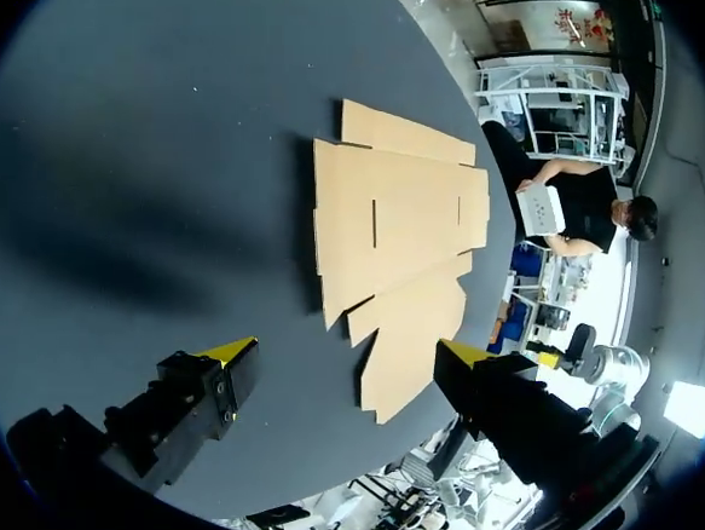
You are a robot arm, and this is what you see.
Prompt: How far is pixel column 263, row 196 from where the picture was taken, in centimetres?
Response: About 15.4 centimetres.

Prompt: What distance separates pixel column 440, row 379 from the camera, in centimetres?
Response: About 10.1 centimetres.

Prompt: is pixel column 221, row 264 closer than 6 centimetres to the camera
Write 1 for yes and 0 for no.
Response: 0

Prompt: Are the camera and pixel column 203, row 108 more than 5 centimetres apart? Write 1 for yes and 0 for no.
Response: 1

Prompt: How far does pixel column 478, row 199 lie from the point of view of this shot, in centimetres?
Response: About 39.2 centimetres.

